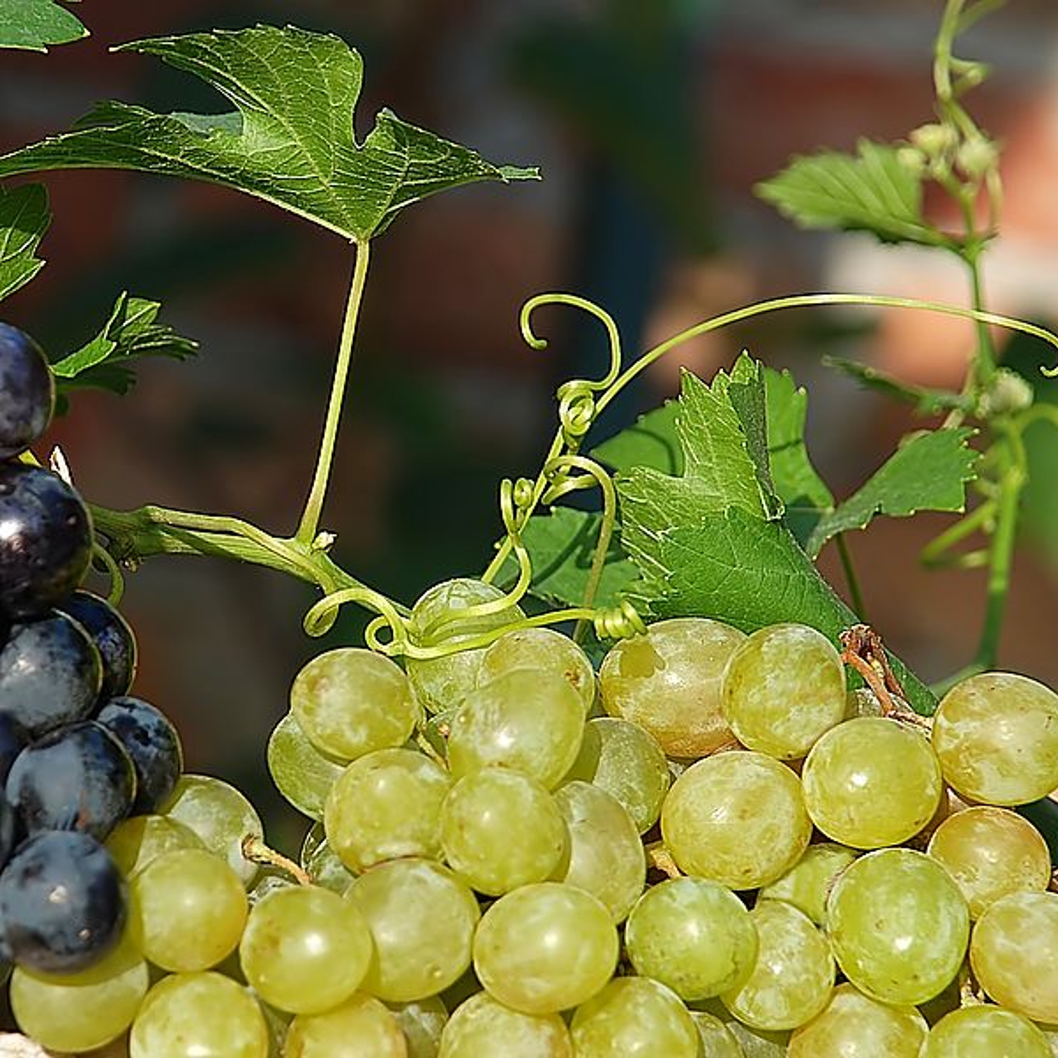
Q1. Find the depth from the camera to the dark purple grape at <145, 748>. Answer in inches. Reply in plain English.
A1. The camera sees the dark purple grape at <145, 748> at a depth of 11.9 inches.

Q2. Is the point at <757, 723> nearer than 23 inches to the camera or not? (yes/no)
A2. yes

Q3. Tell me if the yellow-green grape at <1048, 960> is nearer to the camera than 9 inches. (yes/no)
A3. no

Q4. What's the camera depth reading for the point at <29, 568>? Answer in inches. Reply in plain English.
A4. The camera is separated from the point at <29, 568> by 11.4 inches.

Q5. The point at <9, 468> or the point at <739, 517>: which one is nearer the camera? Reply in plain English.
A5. For the point at <9, 468> versus the point at <739, 517>, closer to the camera is the point at <9, 468>.

